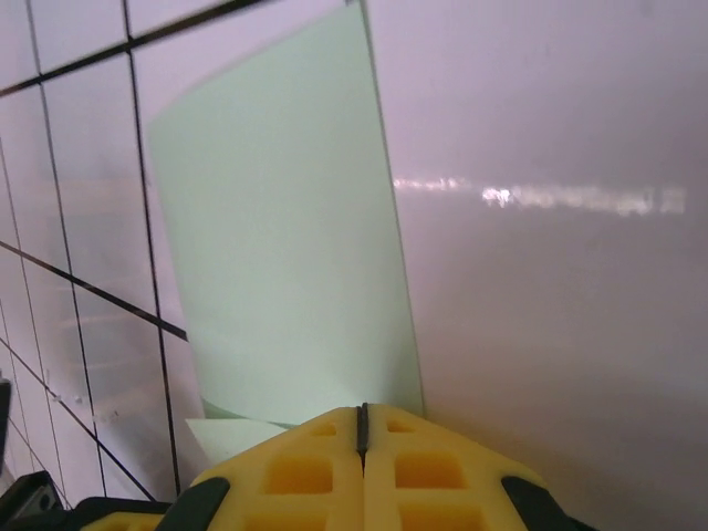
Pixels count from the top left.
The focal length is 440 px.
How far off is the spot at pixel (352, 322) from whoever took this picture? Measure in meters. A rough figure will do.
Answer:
It's about 0.10 meters away.
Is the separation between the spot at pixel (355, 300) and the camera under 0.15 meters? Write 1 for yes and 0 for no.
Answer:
1
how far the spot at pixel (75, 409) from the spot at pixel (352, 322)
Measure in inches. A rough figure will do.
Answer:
Roughly 10 inches.
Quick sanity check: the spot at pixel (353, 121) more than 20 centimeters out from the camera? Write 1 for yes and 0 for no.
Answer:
0
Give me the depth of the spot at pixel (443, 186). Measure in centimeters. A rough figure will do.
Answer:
8 centimeters from the camera.
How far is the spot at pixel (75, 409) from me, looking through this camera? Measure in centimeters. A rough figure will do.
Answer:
Around 28 centimeters.
